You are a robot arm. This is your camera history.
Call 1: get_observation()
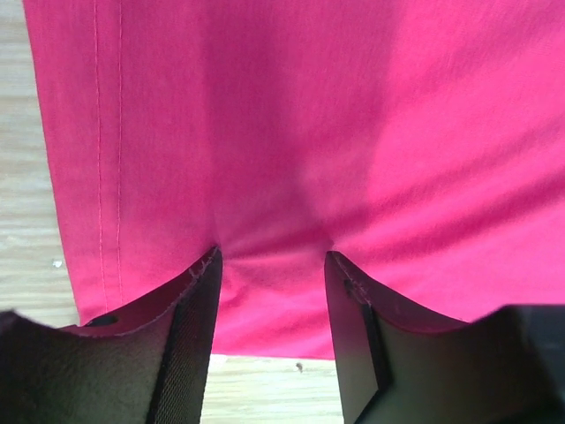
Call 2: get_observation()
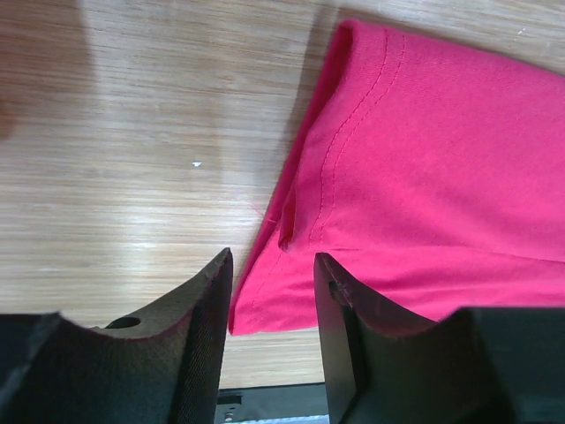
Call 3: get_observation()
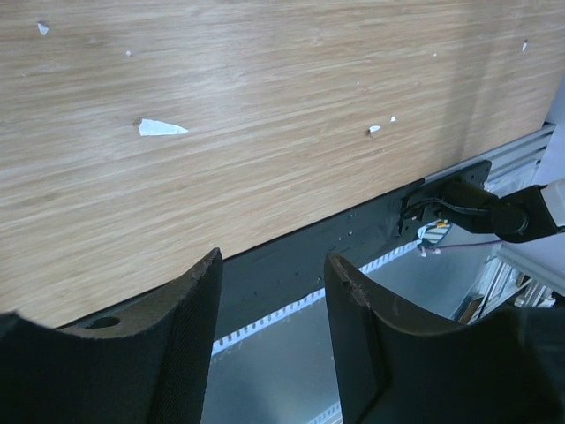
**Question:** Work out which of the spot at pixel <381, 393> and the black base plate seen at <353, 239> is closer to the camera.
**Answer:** the spot at pixel <381, 393>

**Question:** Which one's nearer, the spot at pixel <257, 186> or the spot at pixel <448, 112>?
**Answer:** the spot at pixel <257, 186>

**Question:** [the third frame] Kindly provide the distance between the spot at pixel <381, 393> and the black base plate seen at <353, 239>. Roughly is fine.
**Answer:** 387 millimeters

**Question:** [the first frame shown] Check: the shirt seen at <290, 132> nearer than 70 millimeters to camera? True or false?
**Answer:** false

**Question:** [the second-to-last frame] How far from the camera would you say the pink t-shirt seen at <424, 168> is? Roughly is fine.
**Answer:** 175 millimeters

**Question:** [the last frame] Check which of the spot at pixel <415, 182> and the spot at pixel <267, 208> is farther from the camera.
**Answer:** the spot at pixel <415, 182>

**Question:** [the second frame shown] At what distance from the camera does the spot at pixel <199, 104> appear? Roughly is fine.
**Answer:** 139 millimeters

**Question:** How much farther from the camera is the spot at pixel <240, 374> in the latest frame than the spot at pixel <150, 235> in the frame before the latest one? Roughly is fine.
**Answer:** 263 millimeters

